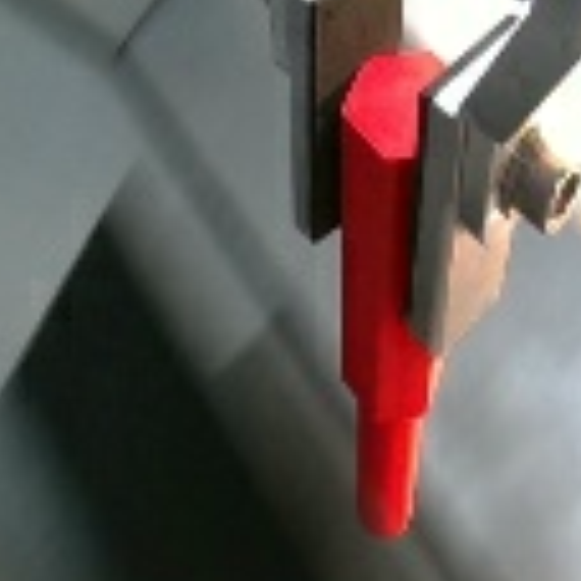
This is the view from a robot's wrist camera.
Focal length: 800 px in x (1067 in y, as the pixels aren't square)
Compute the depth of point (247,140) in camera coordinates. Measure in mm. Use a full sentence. Relative to the camera, point (247,140) sits at a depth of 498 mm.
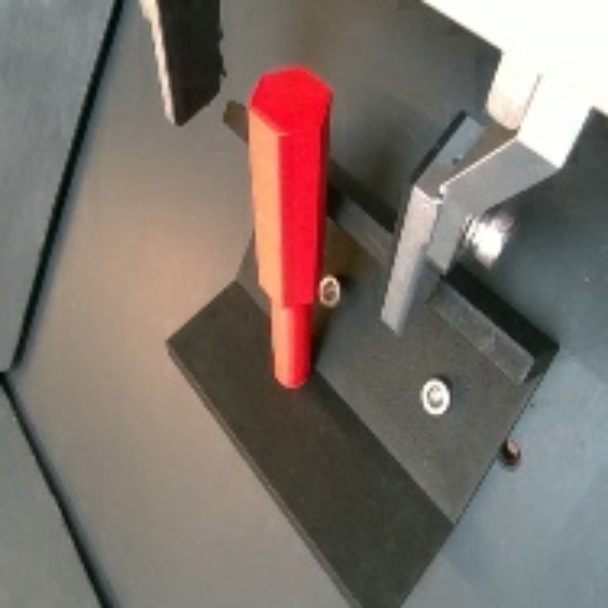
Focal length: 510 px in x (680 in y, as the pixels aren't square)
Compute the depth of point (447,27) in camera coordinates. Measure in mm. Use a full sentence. Relative to the camera, point (447,27) sits at a depth of 190 mm.
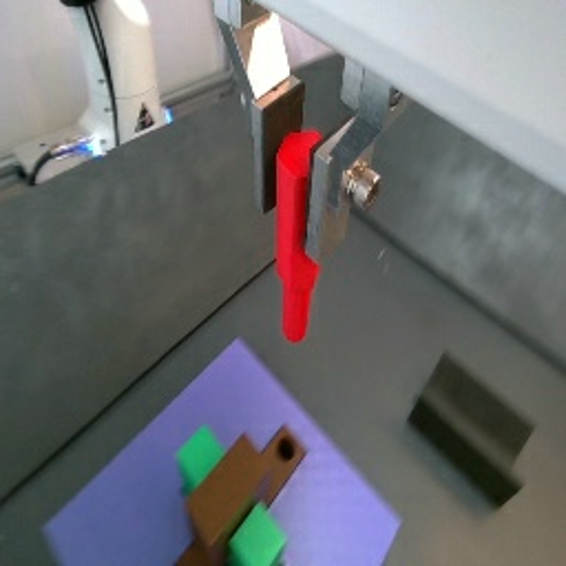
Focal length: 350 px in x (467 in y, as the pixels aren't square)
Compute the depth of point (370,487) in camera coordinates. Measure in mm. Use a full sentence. Relative to the camera, point (370,487) sits at a depth of 367 mm.
